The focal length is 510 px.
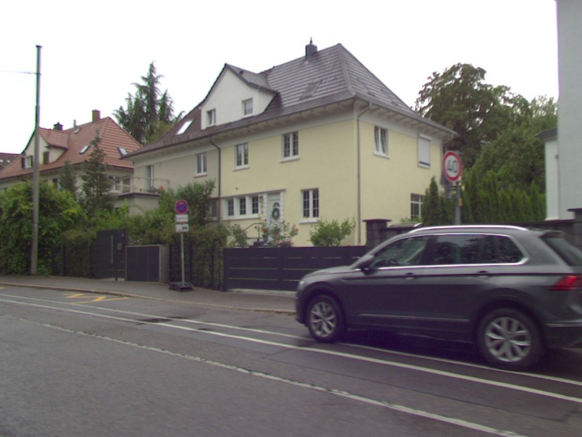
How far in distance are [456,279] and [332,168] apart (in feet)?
56.1

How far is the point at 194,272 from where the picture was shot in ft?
52.6

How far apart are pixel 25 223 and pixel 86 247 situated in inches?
138

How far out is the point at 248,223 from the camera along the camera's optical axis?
26701 millimetres

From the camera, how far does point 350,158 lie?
22185 mm

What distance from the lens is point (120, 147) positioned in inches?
1715

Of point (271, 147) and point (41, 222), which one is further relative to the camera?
point (271, 147)

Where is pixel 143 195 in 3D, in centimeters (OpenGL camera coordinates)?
(-872, 130, -3073)

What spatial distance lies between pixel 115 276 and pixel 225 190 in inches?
421

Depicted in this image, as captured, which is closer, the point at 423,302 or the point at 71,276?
the point at 423,302

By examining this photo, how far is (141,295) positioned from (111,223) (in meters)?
10.1

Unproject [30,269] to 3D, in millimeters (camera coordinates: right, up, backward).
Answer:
(-11173, -2151, -22457)

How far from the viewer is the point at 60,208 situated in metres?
23.4

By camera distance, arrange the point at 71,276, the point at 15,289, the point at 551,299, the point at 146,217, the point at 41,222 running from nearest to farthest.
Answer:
the point at 551,299, the point at 15,289, the point at 71,276, the point at 41,222, the point at 146,217

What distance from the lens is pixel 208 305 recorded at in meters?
12.5

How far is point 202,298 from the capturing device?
14.3m

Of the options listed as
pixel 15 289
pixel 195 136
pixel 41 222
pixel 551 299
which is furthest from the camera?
pixel 195 136

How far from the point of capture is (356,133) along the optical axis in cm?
2230

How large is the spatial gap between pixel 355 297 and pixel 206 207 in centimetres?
2212

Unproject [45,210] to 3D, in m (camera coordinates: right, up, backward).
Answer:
(-10.71, 0.34, -22.92)

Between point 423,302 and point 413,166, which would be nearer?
point 423,302

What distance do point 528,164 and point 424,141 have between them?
17.5 ft

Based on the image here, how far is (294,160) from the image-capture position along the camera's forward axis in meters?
24.5
